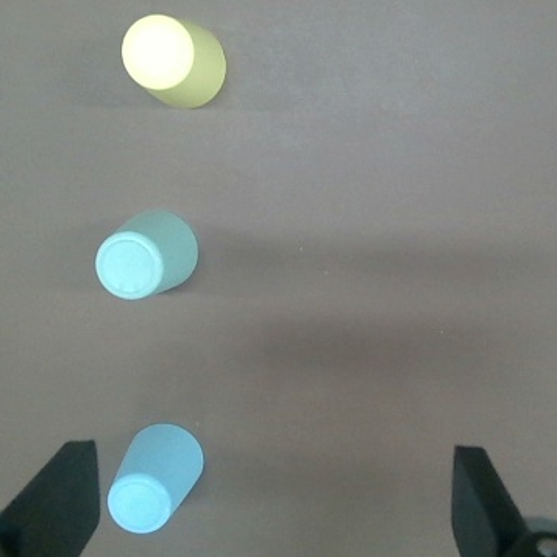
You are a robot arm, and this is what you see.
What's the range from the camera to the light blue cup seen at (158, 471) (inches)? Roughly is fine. 21 in.
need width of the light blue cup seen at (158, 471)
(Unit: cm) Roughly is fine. 6 cm.
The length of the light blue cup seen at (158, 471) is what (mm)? 101 mm.
